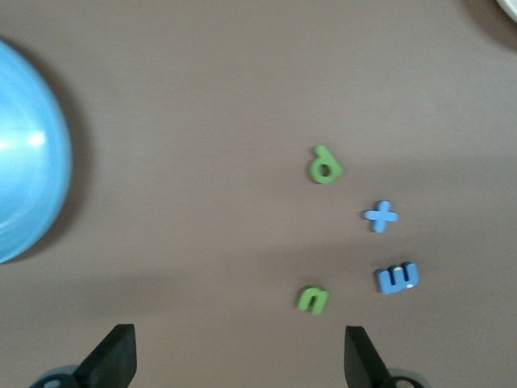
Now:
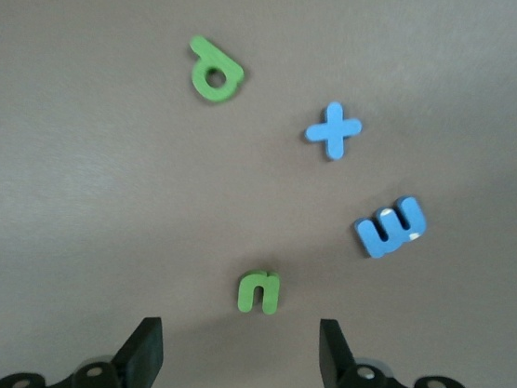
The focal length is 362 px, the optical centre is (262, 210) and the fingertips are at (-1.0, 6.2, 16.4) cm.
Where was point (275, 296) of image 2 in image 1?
[322, 304]
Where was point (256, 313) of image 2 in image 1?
[307, 312]
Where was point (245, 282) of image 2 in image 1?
[307, 292]
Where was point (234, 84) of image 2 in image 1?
[334, 176]
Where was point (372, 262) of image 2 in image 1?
[382, 296]
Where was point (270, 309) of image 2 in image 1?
[316, 311]
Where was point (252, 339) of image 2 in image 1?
[300, 327]
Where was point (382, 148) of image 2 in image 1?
[404, 231]
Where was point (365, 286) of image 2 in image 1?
[374, 309]
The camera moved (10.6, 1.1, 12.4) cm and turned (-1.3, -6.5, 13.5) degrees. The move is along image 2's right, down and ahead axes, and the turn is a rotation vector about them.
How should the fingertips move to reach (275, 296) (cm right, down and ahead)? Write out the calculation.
Same point in image 1: (322, 304)
Lens distortion: small
With the camera's turn undone = (322, 304) rotated by (1.3, 6.5, -13.5) degrees = (384, 276)
Disparity in x = 384 - 275 = 109 px
Pixels from centre = 384 - 262 = 122 px
Depth = (focal length × move right - pixels from centre × move ahead) / disparity = (362 × 10.6 - 122 × 12.4) / 109 = (3837.2 - 1512.8) / 109 = 2324.4 / 109 = 21.3 cm
Right of the camera = (x - centre x) × depth / focal length = (275 - 262) × 21.3 / 362 = 0.8 cm
Down from the camera = (y - centre y) × depth / focal length = (296 - 210) × 21.3 / 362 = 5.1 cm
From the fingertips = (right, down, depth) - fingertips = (0.8, 5.1, 21.3) - (-1.0, 6.2, 16.4) = (1.8, -1.1, 4.9) cm
Is that point where the fingertips would close? no
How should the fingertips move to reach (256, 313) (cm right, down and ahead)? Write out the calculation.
Same point in image 1: (307, 312)
Lens distortion: small
With the camera's turn undone = (307, 312) rotated by (1.3, 6.5, -13.5) degrees = (371, 287)
Disparity in x = 371 - 256 = 115 px
Pixels from centre = 371 - 262 = 109 px
Depth = (focal length × move right - pixels from centre × move ahead) / disparity = (362 × 10.6 - 109 × 12.4) / 115 = (3837.2 - 1351.6) / 115 = 2485.6 / 115 = 21.6 cm
Right of the camera = (x - centre x) × depth / focal length = (256 - 262) × 21.6 / 362 = -0.4 cm
Down from the camera = (y - centre y) × depth / focal length = (313 - 210) × 21.6 / 362 = 6.1 cm
From the fingertips = (right, down, depth) - fingertips = (-0.4, 6.1, 21.6) - (-1.0, 6.2, 16.4) = (0.6, -0.1, 5.2) cm
Is that point where the fingertips would close? no
